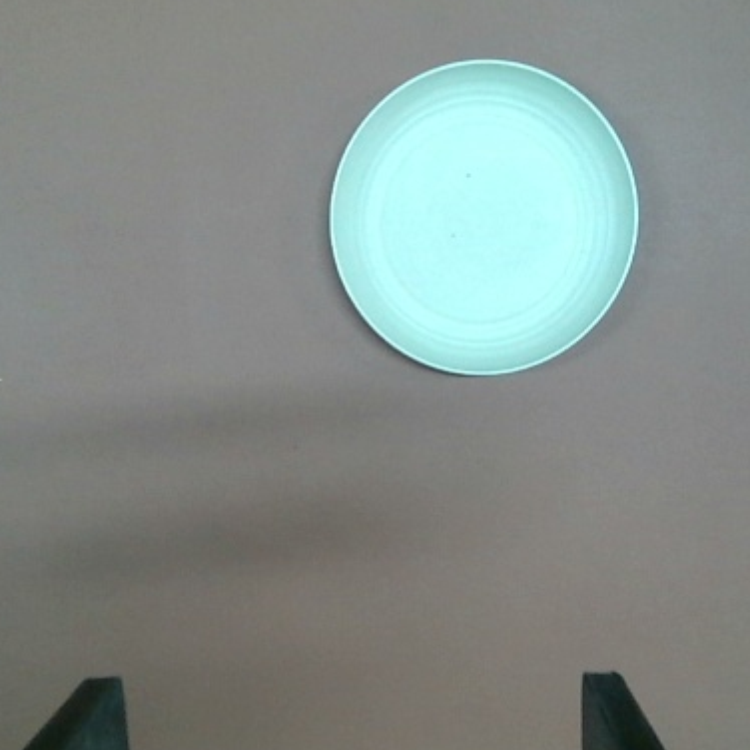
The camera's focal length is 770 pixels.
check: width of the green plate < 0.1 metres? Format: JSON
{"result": false}
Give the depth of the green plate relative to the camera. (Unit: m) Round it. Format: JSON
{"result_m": 0.58}
